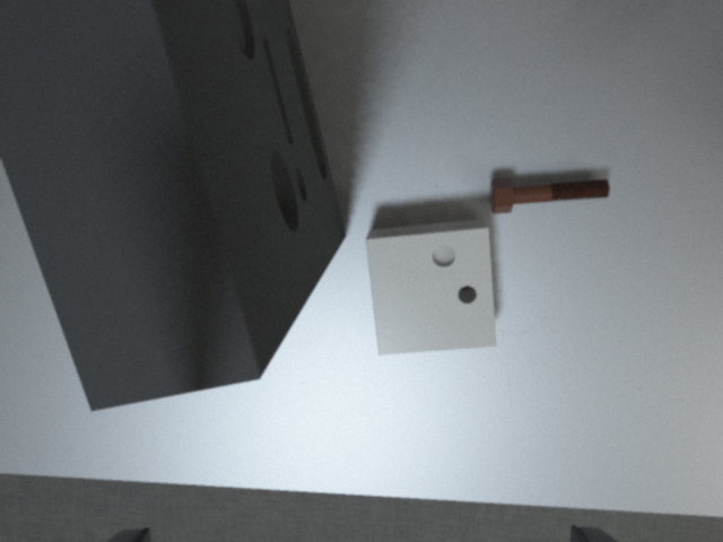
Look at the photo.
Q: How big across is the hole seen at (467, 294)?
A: About 0.009 m.
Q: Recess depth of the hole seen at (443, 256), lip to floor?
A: About 0.003 m.
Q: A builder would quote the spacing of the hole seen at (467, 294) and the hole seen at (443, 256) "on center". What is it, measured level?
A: About 0.023 m.
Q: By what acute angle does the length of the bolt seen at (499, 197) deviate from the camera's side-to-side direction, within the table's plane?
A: About 5°.
